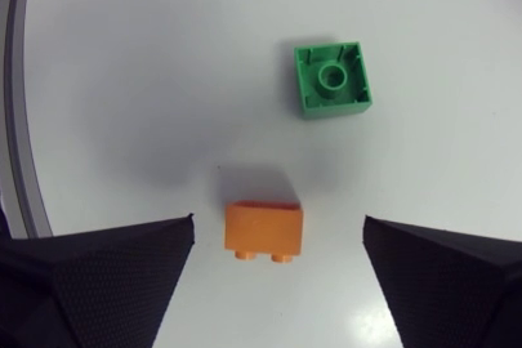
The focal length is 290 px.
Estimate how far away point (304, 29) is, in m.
0.156
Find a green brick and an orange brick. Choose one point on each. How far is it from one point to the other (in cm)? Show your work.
Green brick: pixel (335, 93), depth ≈ 13.3 cm
Orange brick: pixel (263, 223), depth ≈ 11.6 cm
Difference in the image plane ≈ 6.5 cm
Depth difference = 13.3 − 11.6 = 1.7 cm
Straight-line distance = √(difference in the image plane² + depth difference²) = √(6.5² + 1.7²) = 6.7 cm
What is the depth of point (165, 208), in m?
0.149
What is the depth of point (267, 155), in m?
0.150
